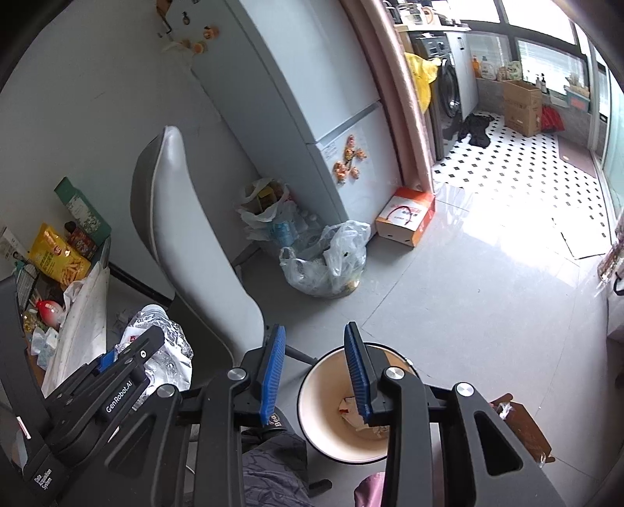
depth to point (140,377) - 101 mm
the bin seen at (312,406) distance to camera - 447 mm
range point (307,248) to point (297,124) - 501 mm
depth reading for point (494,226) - 895 mm
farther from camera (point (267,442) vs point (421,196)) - point (421,196)
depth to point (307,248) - 995 mm
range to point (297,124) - 678 mm
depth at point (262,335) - 597 mm
